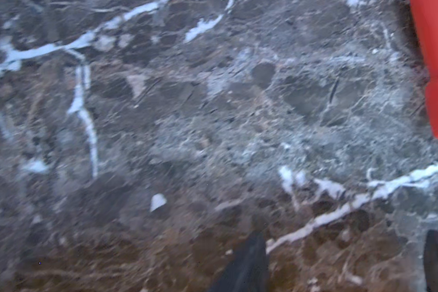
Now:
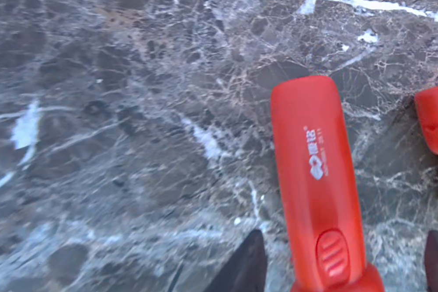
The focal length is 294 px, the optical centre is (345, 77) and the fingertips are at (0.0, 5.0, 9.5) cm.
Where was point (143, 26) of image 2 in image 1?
out of view
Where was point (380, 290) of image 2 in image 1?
out of view
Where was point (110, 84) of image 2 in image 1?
out of view
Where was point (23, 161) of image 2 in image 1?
[227, 7]
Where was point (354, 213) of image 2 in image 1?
out of view
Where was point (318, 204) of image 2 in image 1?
out of view
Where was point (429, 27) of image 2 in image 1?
out of view
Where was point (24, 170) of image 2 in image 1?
[228, 13]
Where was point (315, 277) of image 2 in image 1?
out of view
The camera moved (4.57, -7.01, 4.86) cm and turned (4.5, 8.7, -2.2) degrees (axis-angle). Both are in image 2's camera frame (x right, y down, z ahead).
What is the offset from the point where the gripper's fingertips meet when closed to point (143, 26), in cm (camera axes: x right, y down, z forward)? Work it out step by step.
In image 1: out of view, so can't triangulate
Depth by eye ≈ 15.9 cm
Right of the camera ≈ -10.9 cm
Down from the camera ≈ -2.6 cm
From the fingertips = (right, down, depth) - fingertips = (-10.9, -2.6, 15.9) - (0.0, 5.0, 9.5) = (-10.9, -7.6, 6.4) cm
Would closing now pinch that exact spot? no
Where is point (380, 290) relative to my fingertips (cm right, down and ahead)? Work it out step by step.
In image 1: out of view, so can't triangulate
Depth by eye ≈ 12.9 cm
Right of the camera ≈ 1.6 cm
Down from the camera ≈ 8.8 cm
From the fingertips = (right, down, depth) - fingertips = (1.6, 8.8, 12.9) - (0.0, 5.0, 9.5) = (1.6, 3.8, 3.4) cm
Would closing now pinch that exact spot? no
